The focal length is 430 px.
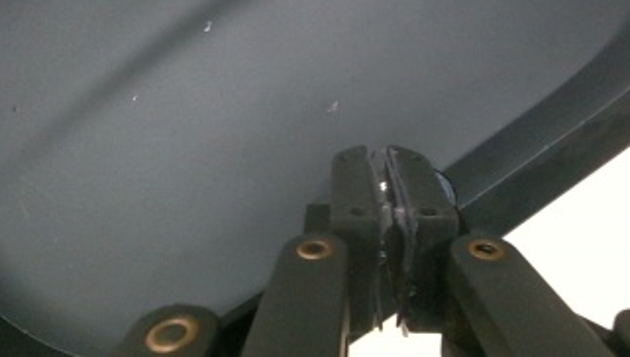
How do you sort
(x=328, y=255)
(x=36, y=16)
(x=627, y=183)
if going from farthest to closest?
(x=627, y=183), (x=36, y=16), (x=328, y=255)

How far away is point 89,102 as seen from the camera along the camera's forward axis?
14.0 cm

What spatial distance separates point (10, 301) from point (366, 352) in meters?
0.124

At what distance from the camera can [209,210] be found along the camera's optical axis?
0.487 feet

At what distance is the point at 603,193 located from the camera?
155mm

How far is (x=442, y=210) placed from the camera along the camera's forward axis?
0.081m

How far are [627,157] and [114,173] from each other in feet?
0.604

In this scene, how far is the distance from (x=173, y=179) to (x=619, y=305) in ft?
0.574

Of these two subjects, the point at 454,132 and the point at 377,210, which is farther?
the point at 454,132

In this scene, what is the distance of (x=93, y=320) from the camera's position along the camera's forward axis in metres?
0.153

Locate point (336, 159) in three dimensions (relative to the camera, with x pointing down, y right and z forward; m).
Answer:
(-0.005, 0.006, 0.115)

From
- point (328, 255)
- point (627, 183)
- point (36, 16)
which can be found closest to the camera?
point (328, 255)

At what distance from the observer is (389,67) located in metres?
0.143

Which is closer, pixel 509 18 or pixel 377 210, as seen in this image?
pixel 377 210

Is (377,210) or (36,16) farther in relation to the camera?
(36,16)

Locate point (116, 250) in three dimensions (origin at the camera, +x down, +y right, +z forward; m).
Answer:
(0.024, -0.067, 0.149)

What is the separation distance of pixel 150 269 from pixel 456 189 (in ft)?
0.363

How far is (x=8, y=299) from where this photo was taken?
0.491ft

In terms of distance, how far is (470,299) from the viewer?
0.208 ft

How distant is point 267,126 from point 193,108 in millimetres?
25

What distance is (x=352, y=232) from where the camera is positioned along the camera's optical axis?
8.1cm

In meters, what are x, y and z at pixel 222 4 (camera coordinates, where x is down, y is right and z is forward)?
(-0.057, -0.030, 0.137)

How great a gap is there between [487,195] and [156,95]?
0.120 meters
